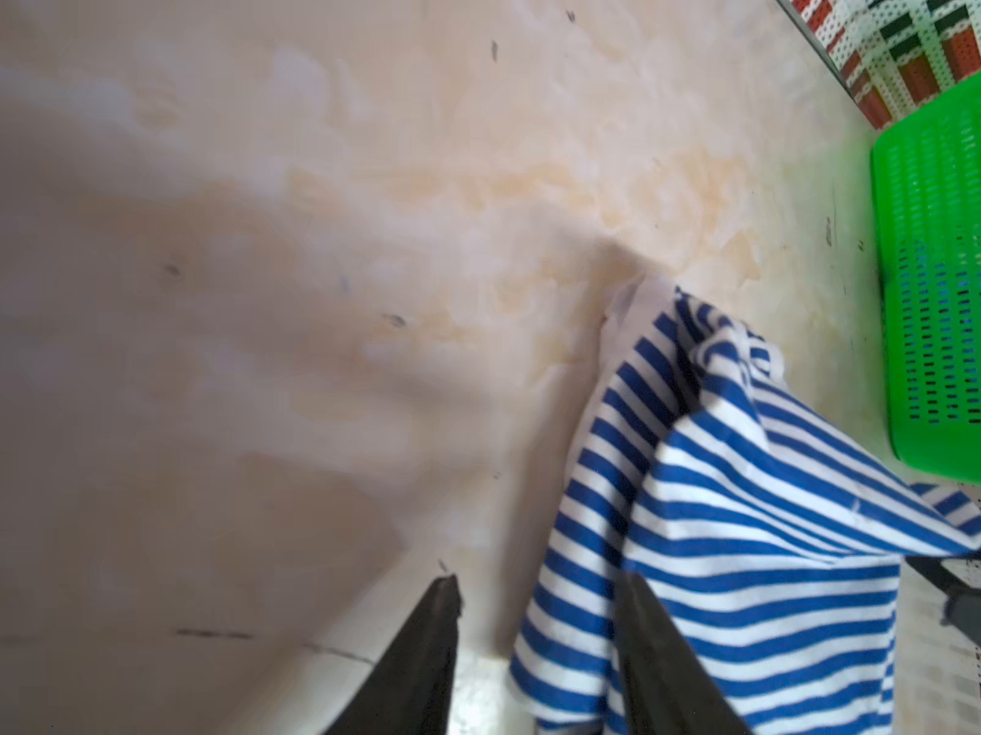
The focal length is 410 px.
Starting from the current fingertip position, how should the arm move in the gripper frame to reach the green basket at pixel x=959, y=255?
right by 345 mm; up by 12 mm; forward by 268 mm
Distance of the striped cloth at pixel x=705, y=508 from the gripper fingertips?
roughly 63 mm
